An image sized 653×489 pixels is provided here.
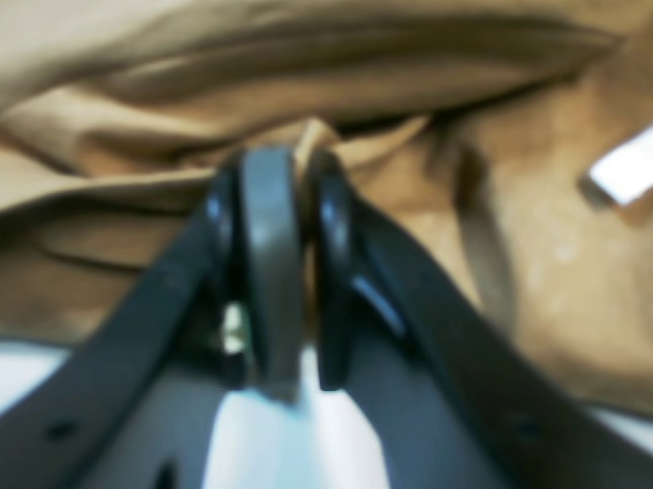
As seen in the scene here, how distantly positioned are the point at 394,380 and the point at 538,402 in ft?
0.074

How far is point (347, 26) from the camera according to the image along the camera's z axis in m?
0.109

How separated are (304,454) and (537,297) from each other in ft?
0.230

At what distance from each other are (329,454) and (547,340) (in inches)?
2.44

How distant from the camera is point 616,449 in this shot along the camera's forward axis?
5.7 cm

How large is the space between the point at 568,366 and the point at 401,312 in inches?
2.05

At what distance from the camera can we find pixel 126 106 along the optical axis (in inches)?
4.71

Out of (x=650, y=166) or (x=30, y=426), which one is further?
(x=650, y=166)

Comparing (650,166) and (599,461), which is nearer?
(599,461)

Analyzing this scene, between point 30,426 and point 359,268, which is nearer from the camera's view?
point 30,426

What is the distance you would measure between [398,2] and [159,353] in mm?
81

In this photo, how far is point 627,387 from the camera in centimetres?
11.1

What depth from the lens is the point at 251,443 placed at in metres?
0.146

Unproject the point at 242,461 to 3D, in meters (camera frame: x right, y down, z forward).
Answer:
(-0.022, 0.056, 0.145)

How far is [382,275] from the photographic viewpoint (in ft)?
0.278

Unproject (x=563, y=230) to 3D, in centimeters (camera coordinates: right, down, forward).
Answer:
(4.8, -0.3, 11.7)

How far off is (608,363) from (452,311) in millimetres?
50

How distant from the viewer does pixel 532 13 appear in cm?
11.2

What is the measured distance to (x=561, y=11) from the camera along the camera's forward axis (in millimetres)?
113

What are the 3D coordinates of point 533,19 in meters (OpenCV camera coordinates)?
(0.041, -0.045, 0.113)

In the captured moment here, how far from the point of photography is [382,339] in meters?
0.084
